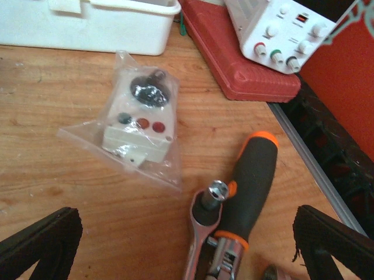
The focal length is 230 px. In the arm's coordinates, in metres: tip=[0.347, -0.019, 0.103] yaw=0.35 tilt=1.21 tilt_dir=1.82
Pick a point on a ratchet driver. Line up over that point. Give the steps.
Ratchet driver: pixel (248, 181)
Going straight down, the gripper lands at: (154, 266)
Offset right in the image ≈ 0.068 m
Offset up in the image ≈ 0.061 m
Image right, in the arm's axes = (cos(yaw), sin(yaw)) = (cos(0.35), sin(0.35)) = (0.939, 0.343)
Image up, in the arm's axes = (-sin(yaw), cos(yaw)) = (-0.343, 0.939)
Move = offset right · image right + offset up · image up = 0.068 · (0.939, 0.343) + 0.061 · (-0.343, 0.939) = (0.043, 0.081) m
Goal = tip + move = (0.347, -0.019) + (0.043, 0.081) = (0.390, 0.062) m
Length of the move = √(0.043² + 0.081²) = 0.092 m
Lined up before the move (within 0.02 m)? 0.092 ≥ 0.02, so no
